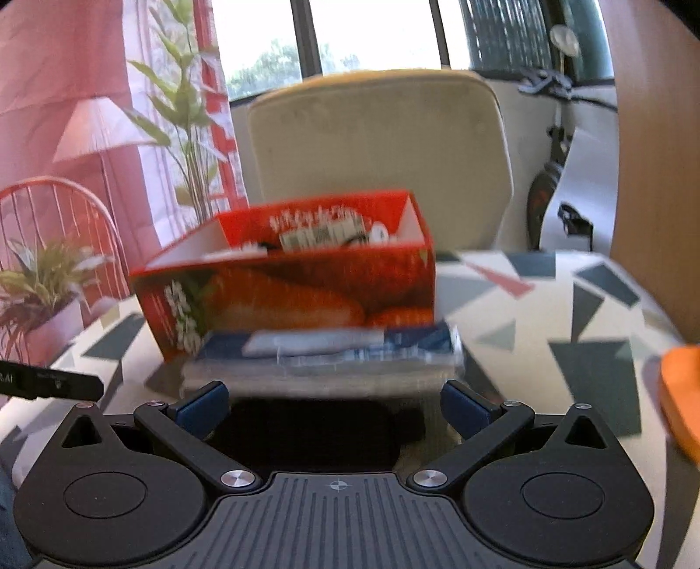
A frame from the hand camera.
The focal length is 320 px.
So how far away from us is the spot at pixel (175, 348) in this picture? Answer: 340 millimeters
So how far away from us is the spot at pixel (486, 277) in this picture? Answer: 452 millimeters
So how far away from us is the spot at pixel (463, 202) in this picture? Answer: 506 millimeters
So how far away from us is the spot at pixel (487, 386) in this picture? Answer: 270 millimeters
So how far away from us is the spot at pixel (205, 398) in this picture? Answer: 110 millimeters
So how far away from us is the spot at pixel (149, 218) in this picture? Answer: 650 millimeters
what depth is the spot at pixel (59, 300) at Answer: 443 millimeters
